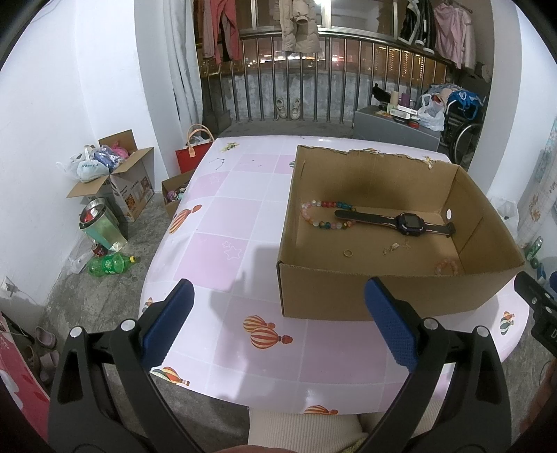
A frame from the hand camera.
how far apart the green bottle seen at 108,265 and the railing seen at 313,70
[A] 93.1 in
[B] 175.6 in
A
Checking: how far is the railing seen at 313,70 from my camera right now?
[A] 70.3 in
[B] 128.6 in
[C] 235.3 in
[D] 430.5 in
A
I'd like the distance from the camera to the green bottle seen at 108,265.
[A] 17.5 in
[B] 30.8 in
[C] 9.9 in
B
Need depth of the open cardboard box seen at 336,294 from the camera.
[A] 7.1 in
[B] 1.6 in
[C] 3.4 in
A
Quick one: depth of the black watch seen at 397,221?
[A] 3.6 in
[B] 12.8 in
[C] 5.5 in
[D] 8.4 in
B
